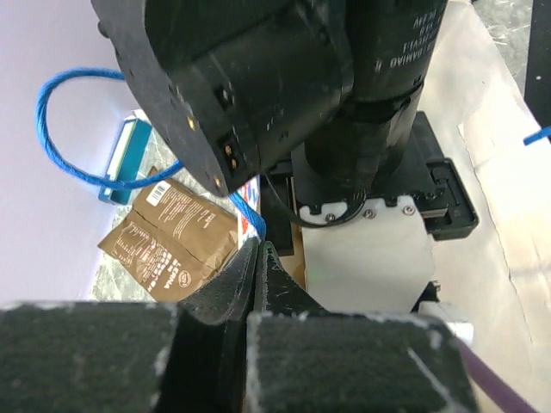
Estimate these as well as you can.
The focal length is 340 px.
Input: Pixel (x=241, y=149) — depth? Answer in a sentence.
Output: In camera coordinates, pixel (x=241, y=149) has a depth of 9.1 cm.
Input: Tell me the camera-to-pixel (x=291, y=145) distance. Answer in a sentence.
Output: Pixel (x=291, y=145) sits 10.6 cm from the camera.
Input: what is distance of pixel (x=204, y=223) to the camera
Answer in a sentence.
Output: The range from the camera to pixel (x=204, y=223) is 55.8 cm.
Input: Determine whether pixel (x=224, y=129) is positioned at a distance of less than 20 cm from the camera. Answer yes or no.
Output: Yes.
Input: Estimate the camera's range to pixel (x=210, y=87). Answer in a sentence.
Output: The range from the camera to pixel (x=210, y=87) is 8.1 cm.
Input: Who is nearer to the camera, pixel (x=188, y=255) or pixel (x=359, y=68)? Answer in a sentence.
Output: Looking at pixel (x=188, y=255) and pixel (x=359, y=68), what sits nearer the lens is pixel (x=359, y=68).
